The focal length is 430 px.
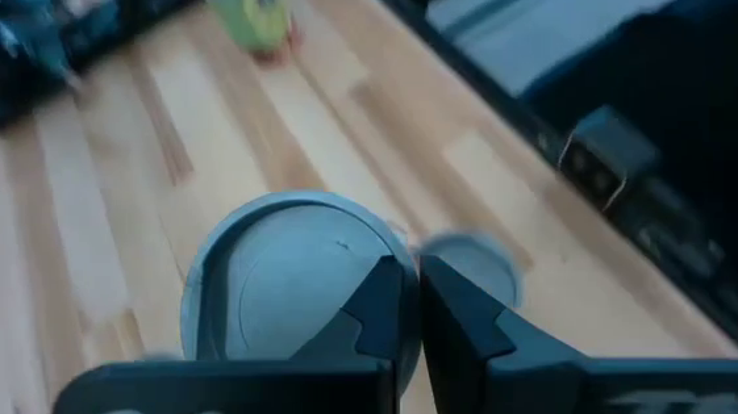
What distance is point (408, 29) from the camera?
38.7 centimetres

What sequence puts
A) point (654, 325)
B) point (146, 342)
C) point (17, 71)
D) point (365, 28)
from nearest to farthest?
point (654, 325) → point (146, 342) → point (365, 28) → point (17, 71)

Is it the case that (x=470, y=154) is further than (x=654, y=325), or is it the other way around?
(x=470, y=154)

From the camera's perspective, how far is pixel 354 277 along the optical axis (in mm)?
114

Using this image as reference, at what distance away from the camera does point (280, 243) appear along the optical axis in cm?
12.1

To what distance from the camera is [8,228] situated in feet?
1.28

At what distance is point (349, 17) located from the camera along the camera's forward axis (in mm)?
410

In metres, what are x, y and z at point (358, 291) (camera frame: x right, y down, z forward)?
(-0.002, 0.016, 0.084)

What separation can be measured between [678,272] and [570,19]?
140.8 cm

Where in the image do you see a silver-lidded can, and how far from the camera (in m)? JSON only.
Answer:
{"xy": [274, 283], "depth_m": 0.119}

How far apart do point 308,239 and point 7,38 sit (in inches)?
19.64

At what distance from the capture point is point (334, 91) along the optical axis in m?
0.37

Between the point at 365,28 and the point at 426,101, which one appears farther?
the point at 365,28

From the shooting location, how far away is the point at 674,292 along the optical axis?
0.25 metres

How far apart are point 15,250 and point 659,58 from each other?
0.66m

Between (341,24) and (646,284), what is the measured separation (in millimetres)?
334

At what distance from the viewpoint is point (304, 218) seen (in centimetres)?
12.1

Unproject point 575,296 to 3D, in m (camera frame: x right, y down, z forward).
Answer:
(0.128, 0.055, 0.263)
